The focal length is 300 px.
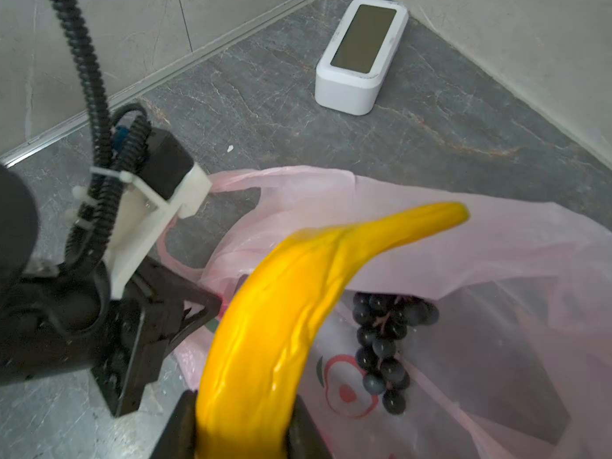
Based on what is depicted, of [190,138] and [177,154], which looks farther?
[190,138]

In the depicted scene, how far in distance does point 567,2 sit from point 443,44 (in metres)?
0.114

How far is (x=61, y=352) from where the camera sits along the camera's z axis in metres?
0.127

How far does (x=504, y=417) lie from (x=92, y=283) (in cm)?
34.0

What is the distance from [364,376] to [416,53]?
395 mm

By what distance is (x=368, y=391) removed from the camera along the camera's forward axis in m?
0.273

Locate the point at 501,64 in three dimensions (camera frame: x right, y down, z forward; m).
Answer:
(0.240, -0.196, 0.444)

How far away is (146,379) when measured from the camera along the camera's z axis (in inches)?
6.01

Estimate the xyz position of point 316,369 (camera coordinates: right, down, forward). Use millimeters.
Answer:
(7, 124, 283)

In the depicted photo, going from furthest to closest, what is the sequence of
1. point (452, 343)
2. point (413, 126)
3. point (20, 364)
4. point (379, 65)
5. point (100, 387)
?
point (413, 126), point (379, 65), point (452, 343), point (100, 387), point (20, 364)

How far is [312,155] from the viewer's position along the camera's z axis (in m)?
0.370

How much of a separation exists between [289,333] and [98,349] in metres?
0.136

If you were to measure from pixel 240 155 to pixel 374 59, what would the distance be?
7.27 inches

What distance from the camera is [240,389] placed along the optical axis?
0.230 ft

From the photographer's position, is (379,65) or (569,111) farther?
(569,111)

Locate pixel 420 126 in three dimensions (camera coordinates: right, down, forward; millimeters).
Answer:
(133, -117, 400)

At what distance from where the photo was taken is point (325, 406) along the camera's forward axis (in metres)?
0.273

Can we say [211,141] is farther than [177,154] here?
Yes

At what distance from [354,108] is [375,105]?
38 mm

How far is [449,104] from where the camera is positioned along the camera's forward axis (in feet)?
1.366

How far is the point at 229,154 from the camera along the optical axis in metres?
0.360

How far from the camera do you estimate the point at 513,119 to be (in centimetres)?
41.5

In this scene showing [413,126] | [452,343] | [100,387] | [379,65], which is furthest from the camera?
[413,126]
